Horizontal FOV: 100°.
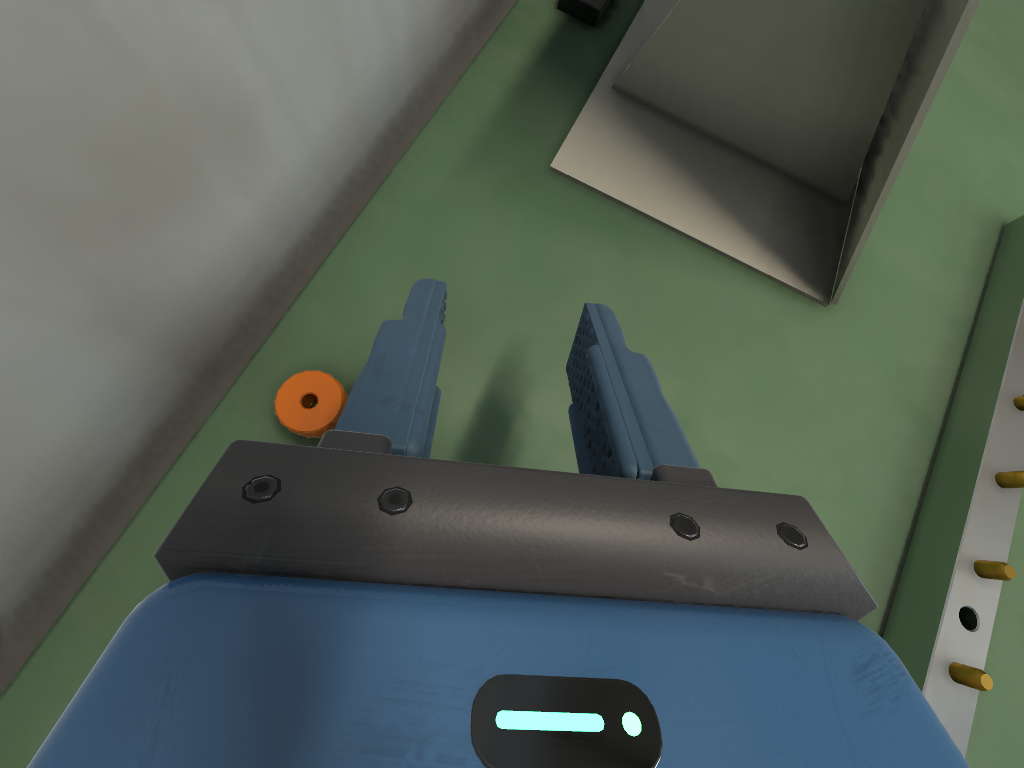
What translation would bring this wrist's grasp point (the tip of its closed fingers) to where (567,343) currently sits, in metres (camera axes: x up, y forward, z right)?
(0.002, 0.081, 0.031)

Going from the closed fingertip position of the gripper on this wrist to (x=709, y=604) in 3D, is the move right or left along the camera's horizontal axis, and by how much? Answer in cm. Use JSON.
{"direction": "right", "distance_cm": 2.7}

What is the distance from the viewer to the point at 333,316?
0.218 meters

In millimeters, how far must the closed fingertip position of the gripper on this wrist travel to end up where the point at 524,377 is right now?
74

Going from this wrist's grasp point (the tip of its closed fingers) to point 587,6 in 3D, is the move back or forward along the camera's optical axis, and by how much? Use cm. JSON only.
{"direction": "forward", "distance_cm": 14.6}

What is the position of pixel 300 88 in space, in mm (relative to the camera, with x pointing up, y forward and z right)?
(127, 186, -91)

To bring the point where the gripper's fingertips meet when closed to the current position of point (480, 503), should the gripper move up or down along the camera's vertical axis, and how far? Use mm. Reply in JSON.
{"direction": "down", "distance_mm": 37}

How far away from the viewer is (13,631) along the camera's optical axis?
0.177m

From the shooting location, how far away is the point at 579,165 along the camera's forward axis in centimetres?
26.6

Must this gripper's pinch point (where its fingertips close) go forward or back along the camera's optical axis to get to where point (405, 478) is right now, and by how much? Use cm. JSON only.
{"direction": "back", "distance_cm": 8.8}

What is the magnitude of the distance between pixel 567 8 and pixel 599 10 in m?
0.024

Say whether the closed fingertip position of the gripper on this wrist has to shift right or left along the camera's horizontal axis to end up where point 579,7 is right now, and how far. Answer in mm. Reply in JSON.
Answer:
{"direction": "right", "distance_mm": 48}

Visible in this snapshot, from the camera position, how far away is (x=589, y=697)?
4.4 cm

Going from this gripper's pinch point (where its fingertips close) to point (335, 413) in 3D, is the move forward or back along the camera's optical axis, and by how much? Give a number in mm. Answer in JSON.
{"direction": "forward", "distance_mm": 35}

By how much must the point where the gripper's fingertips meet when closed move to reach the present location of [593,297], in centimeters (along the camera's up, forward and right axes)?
(2.9, 9.1, 4.7)

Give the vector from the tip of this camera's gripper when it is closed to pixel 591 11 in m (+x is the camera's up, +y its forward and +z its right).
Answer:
(0.239, 0.148, 0.056)

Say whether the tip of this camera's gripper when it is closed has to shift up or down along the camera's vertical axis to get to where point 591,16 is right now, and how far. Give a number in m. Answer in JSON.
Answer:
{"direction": "up", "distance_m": 0.238}

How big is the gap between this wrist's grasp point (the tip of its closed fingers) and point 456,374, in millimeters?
73
